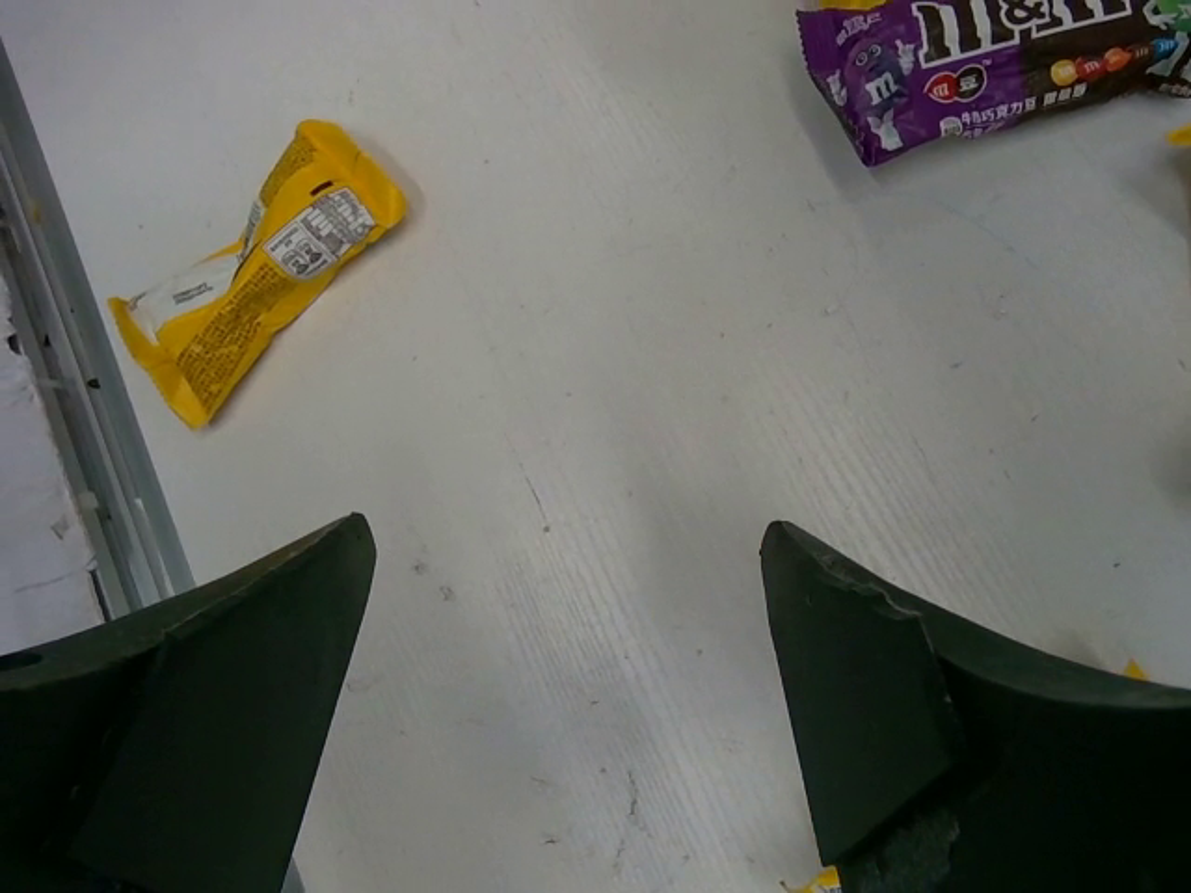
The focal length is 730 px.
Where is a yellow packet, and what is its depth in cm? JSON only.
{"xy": [252, 279], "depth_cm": 29.0}
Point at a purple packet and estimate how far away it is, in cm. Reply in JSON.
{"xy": [970, 66], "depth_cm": 23.3}
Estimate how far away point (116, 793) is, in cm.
7.1
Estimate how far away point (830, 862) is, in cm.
10.9
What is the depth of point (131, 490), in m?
0.331
